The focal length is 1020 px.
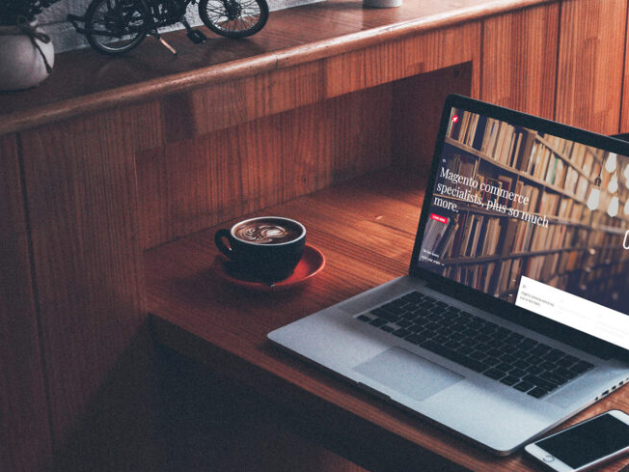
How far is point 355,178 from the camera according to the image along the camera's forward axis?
1.88 metres

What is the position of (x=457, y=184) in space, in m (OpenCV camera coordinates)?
(0.20, -0.07, 1.41)

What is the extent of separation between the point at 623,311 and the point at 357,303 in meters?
0.36

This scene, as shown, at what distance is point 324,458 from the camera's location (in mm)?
1785

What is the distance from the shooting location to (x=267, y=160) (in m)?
1.72

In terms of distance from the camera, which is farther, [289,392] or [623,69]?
[623,69]

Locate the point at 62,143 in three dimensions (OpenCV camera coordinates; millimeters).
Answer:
(-297, -109, 1221)

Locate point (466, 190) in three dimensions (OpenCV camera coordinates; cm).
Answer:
(21, -6, 140)

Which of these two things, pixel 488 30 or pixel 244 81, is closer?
pixel 244 81

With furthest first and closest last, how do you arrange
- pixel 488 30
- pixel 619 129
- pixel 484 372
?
pixel 619 129
pixel 488 30
pixel 484 372

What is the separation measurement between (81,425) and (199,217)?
0.42 metres

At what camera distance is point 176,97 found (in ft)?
4.29

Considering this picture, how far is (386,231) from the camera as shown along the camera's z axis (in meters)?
1.65

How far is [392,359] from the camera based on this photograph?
1.26 metres

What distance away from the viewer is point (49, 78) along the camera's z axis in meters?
1.29

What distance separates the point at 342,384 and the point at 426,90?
0.75m

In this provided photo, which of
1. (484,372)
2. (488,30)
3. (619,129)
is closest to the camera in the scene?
(484,372)

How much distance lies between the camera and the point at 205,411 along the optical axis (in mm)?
1545

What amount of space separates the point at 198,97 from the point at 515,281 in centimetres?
48

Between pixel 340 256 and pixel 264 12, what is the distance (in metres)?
0.39

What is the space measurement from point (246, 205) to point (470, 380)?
632 millimetres

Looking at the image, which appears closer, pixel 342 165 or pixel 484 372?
pixel 484 372

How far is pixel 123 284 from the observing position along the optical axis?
136 centimetres
